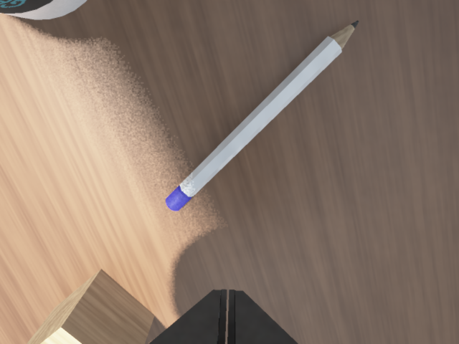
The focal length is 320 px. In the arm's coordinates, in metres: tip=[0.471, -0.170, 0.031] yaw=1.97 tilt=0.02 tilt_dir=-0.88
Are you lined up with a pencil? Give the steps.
Pencil: pixel (261, 116)
Where the gripper would land: (230, 252)
Error right in the image ~ 0.010 m
Error up in the image ~ 0.061 m
Image right, in the arm's axes = (cos(yaw), sin(yaw)) = (cos(1.97), sin(1.97)) = (-0.389, 0.921)
Image up, in the arm's axes = (-sin(yaw), cos(yaw)) = (-0.921, -0.389)
Move = error right * image right + error up * image up = 0.010 * (-0.389, 0.921) + 0.061 * (-0.921, -0.389) = (-0.060, -0.015) m
New position = tip + move = (0.471, -0.170) + (-0.060, -0.015) = (0.411, -0.185) m
Distance to move = sqrt((-0.060)**2 + (-0.015)**2) = 0.062 m
Lined up (within 0.02 m)? 0.062 >= 0.02, so no
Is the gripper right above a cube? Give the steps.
Cube: pixel (96, 316)
Where the gripper would land: (230, 252)
Error right in the image ~ -0.052 m
Error up in the image ~ -0.018 m
Image right, in the arm's axes = (cos(yaw), sin(yaw)) = (cos(1.97), sin(1.97)) = (-0.389, 0.921)
Image up, in the arm's axes = (-sin(yaw), cos(yaw)) = (-0.921, -0.389)
Move = error right * image right + error up * image up = -0.052 * (-0.389, 0.921) + (-0.018) * (-0.921, -0.389) = (0.037, -0.041) m
New position = tip + move = (0.471, -0.170) + (0.037, -0.041) = (0.508, -0.211) m
Distance to move = sqrt(0.037**2 + (-0.041)**2) = 0.055 m
Lined up (within 0.02 m)? 0.055 >= 0.02, so no
